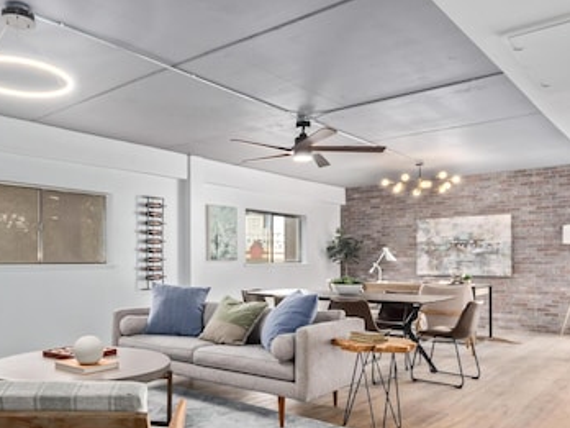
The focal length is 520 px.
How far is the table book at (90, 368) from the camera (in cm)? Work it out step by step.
Endpoints: (54, 366), (118, 366)
True span ≈ 37.9 cm
Span in pixels = 118 - 54 = 64 px
Distance = focal length * true span / span in pixels = 520 * 37.9 / 64 = 307.9 cm
